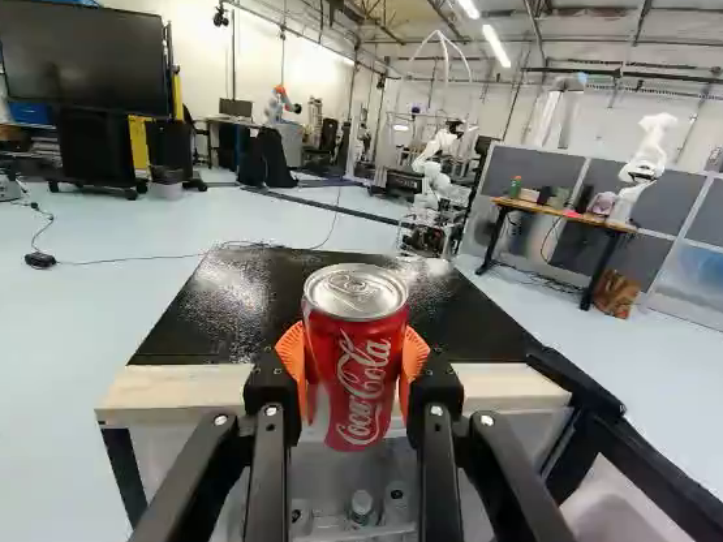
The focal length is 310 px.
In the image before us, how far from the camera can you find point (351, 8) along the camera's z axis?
7.264 meters

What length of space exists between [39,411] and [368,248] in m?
2.595

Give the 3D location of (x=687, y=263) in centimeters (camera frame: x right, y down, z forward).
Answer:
(280.4, -6.0, 268.0)

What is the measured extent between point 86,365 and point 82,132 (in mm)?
3264

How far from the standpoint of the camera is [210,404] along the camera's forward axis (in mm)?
260

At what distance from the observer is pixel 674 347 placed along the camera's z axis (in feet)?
7.490

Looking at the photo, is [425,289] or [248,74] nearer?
[425,289]

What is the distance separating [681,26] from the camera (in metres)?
5.584

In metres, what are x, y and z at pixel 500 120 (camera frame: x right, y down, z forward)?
(3.023, -3.251, 6.966)

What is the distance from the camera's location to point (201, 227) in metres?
3.022

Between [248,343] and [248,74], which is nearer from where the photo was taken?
[248,343]

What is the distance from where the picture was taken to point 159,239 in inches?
101.48

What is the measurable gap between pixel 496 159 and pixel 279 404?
140.31 inches

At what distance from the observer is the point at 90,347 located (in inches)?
51.22

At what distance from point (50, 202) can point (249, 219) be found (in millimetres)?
1934

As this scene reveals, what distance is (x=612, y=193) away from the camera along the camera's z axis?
8.968ft

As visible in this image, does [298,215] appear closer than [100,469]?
No
